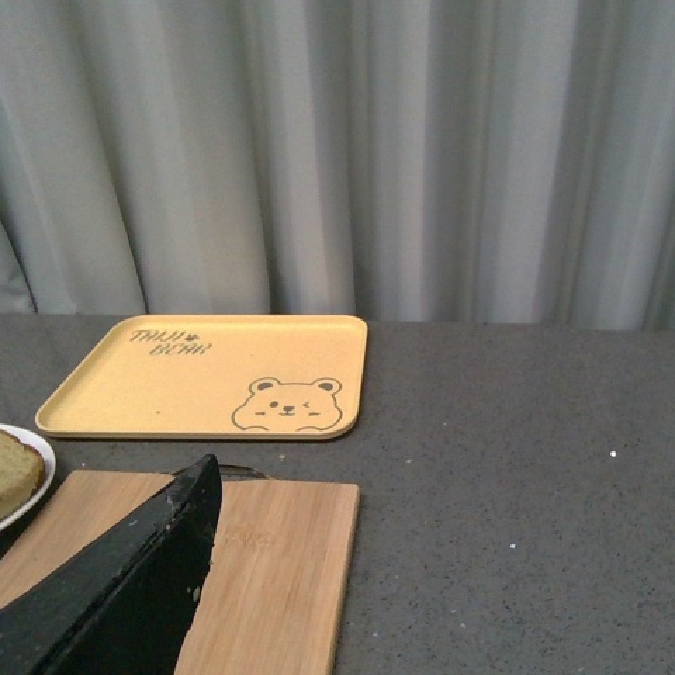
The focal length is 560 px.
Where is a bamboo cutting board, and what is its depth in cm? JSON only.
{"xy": [269, 611], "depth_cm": 35.2}
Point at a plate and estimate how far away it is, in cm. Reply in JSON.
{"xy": [24, 435], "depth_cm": 49.9}
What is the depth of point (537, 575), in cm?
39.3
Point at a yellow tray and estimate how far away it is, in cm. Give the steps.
Location: (165, 376)
Edge pixels: (70, 375), (362, 378)
Span in pixels = √((362 − 70)² + (378 − 375)²) = 292 px
True span ≈ 31.8 cm
Distance = focal length × true span ÷ span in pixels = 560 × 31.8 ÷ 292 = 61.0 cm
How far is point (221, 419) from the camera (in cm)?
55.2
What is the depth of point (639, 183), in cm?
62.9
